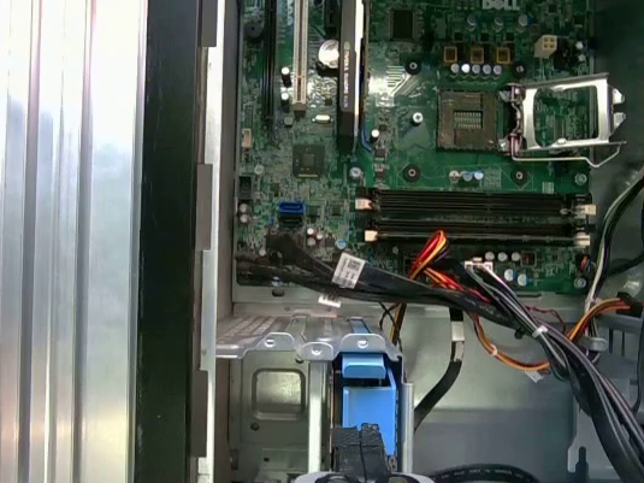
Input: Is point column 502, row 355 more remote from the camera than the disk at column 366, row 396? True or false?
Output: true
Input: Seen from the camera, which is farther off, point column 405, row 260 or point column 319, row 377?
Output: point column 405, row 260
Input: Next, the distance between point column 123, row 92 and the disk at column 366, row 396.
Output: 285 mm
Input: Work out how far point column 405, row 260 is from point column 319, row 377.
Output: 151 mm
